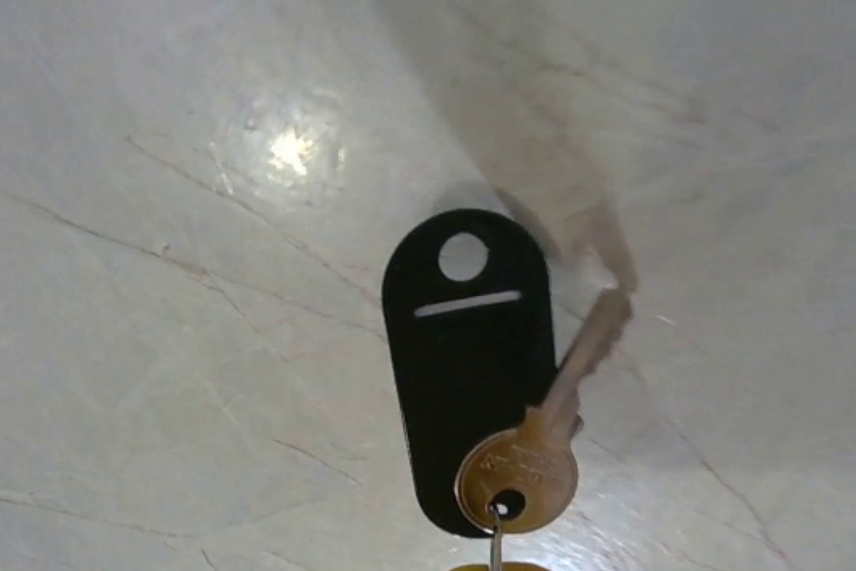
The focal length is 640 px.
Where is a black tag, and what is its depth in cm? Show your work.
Position in the image: (473, 340)
Edges: (396, 380), (553, 365)
Span in the image = sqrt((553 - 396)**2 + (380 - 365)**2) = 158 px
Physical span ~ 2.3 cm
Distance from the camera = focal length * physical span / span in the image = 640 * 2.3 / 158 = 9.3 cm
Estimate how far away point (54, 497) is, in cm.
14.2
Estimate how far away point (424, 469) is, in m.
0.102
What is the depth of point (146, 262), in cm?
9.5
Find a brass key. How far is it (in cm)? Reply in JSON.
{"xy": [516, 482], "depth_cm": 9.9}
